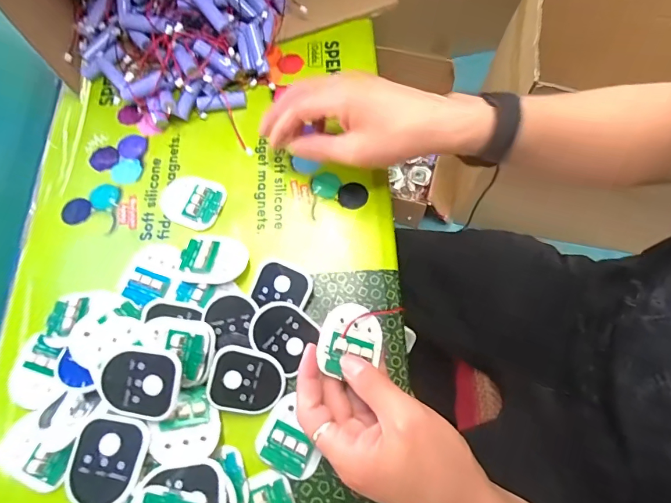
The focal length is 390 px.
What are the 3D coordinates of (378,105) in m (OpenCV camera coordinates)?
(0.033, -0.112, 0.300)

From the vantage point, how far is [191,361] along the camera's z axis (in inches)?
11.84

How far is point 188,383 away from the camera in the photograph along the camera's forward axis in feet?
0.988

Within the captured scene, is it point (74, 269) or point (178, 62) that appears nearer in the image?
point (74, 269)

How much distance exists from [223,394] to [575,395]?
1.134 feet

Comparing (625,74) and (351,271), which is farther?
(625,74)

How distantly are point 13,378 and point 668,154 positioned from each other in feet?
1.872

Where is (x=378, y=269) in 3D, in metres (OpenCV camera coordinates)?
(0.038, 0.016, 0.346)

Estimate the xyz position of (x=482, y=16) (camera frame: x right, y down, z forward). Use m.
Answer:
(0.518, -0.826, 1.377)

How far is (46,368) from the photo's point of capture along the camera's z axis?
0.316 meters

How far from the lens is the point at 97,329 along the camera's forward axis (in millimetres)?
306

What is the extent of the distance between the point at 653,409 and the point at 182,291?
41.9 centimetres

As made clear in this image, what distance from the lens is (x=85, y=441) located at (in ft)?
0.889

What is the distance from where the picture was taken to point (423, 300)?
516 millimetres

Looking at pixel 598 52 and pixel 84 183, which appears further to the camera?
pixel 598 52

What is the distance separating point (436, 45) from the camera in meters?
1.470

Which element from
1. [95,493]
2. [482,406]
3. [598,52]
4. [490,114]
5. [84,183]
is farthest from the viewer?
[598,52]

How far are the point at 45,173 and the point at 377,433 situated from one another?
1.312 feet

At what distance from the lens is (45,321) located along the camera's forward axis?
1.077ft

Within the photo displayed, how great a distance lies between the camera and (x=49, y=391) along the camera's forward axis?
1.028ft

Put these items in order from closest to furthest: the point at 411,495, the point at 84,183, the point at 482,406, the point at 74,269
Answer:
the point at 411,495 → the point at 74,269 → the point at 84,183 → the point at 482,406

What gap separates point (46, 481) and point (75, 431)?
1.92 inches

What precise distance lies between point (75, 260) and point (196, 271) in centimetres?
11.9
